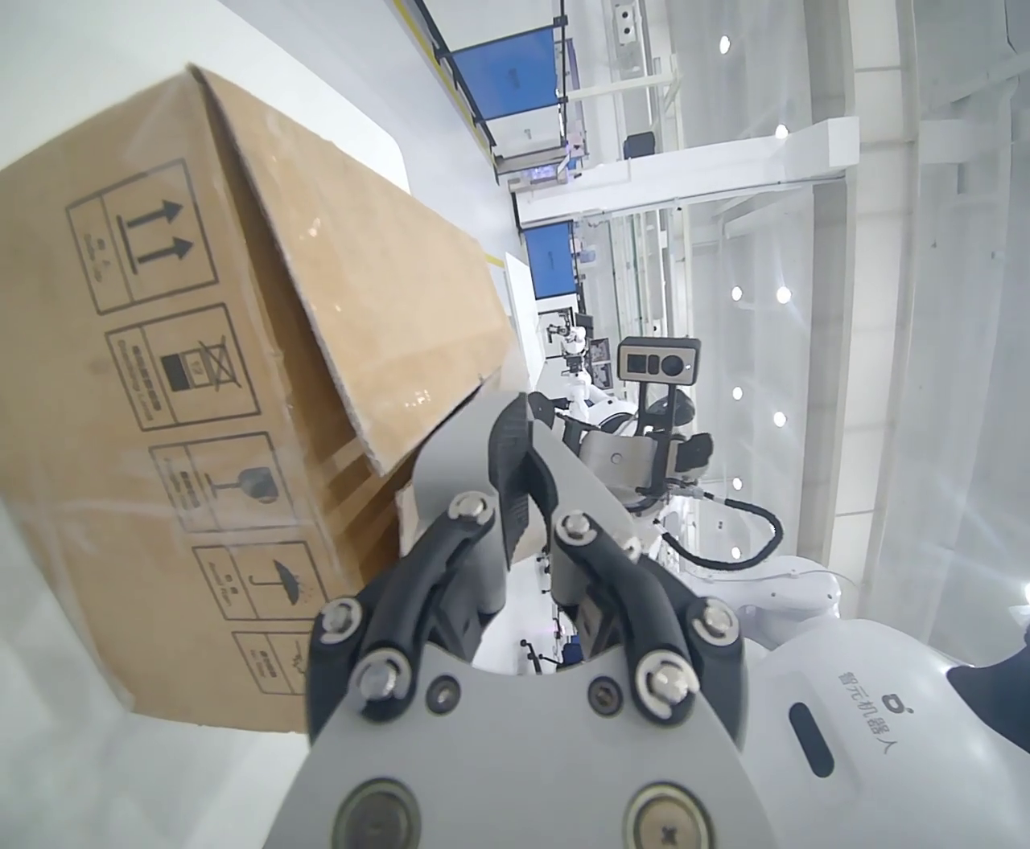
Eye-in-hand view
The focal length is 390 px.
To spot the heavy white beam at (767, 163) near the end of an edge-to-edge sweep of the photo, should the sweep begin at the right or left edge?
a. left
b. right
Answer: a
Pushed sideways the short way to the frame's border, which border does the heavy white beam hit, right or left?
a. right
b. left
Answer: a
